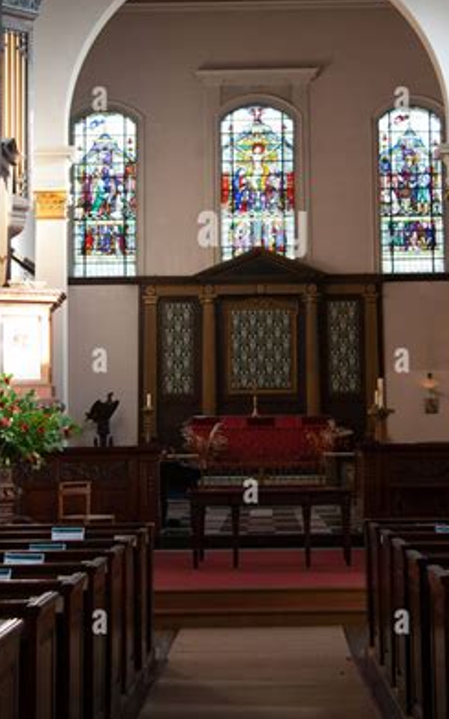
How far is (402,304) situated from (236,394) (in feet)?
10.5

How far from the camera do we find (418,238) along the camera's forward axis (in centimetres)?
2242

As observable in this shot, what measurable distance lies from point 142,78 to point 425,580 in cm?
1841

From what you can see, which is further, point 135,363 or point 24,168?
point 135,363

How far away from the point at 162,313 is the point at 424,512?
37.4 feet

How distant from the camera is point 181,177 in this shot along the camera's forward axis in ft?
74.2

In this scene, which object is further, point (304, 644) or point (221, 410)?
point (221, 410)

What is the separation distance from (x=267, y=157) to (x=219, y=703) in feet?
55.4

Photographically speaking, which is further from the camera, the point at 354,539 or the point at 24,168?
the point at 24,168

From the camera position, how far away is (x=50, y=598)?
169 inches

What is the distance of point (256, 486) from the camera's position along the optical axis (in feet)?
36.3

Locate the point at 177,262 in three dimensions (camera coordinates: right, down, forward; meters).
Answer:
(-0.81, -1.69, 22.44)

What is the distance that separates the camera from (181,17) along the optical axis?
22.6m

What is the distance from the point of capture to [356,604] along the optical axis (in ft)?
31.5

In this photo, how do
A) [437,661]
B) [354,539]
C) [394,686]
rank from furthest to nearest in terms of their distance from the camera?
[354,539], [394,686], [437,661]

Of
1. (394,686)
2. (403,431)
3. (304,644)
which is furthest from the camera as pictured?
(403,431)

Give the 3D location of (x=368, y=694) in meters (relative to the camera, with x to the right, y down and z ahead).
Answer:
(0.75, 1.73, 6.83)

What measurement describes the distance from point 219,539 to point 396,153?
37.6ft

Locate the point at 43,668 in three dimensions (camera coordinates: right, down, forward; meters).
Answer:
(-0.58, 0.98, 4.23)

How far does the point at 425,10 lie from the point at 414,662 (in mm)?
12636

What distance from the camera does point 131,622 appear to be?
7.04 meters

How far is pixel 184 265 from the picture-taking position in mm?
22446

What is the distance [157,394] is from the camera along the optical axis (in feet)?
71.5
